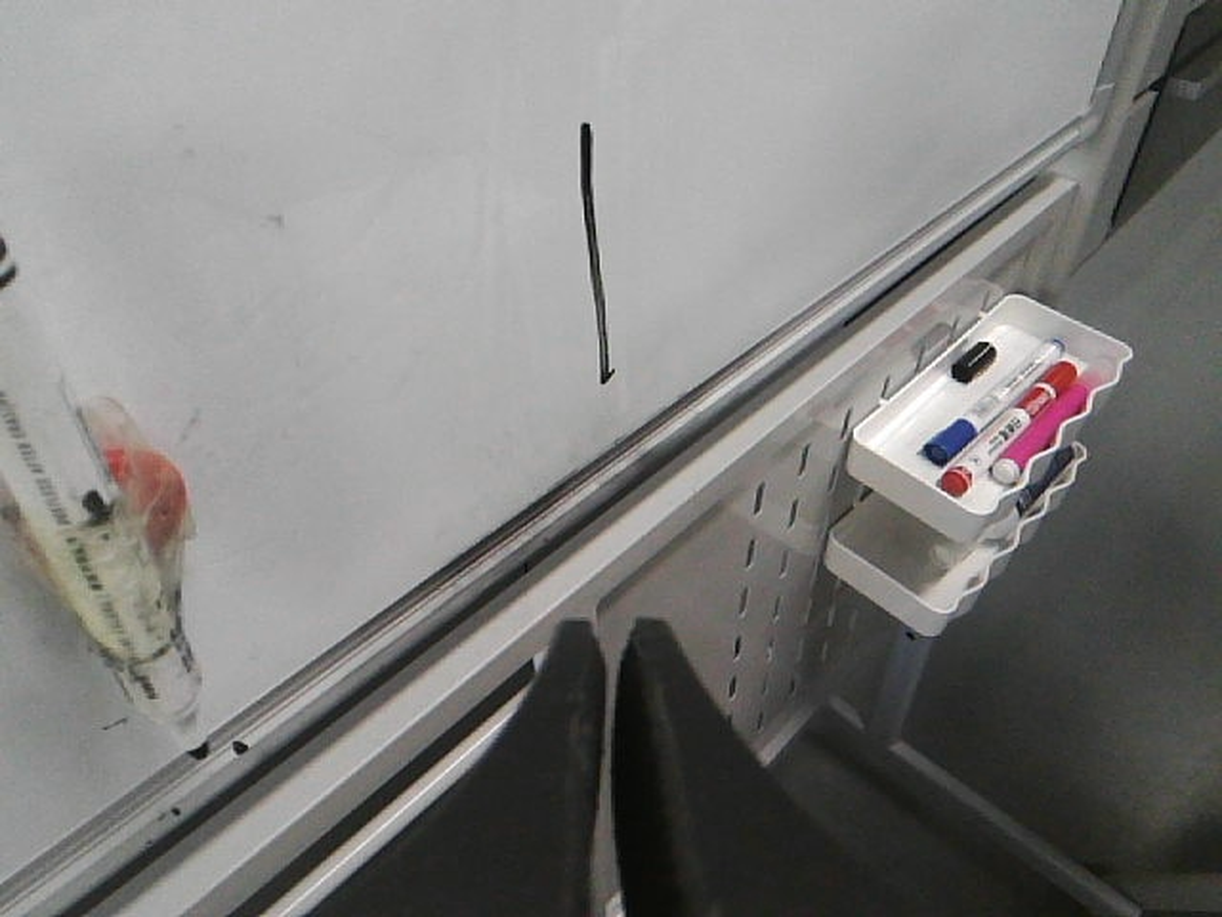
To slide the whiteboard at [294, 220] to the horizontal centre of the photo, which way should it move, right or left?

Right

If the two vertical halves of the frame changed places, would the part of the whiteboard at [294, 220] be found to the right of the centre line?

Yes

